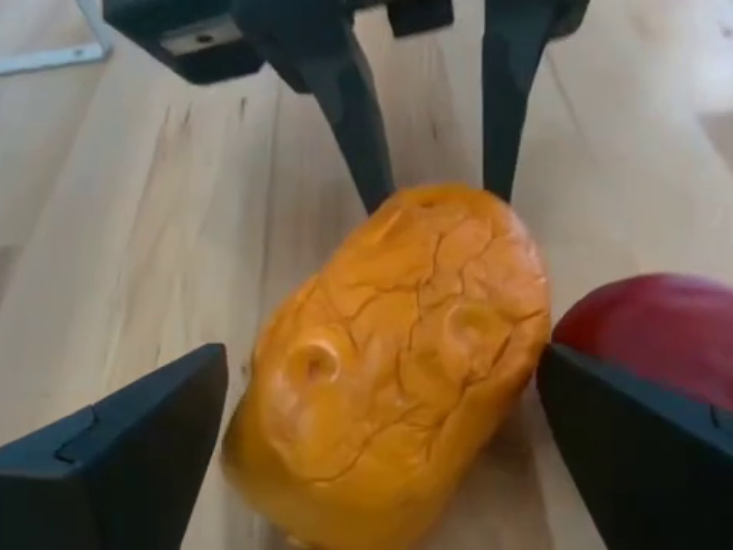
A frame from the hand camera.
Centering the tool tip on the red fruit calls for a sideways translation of 5.6 centimeters to the right.
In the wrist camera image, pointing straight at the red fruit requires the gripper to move up.
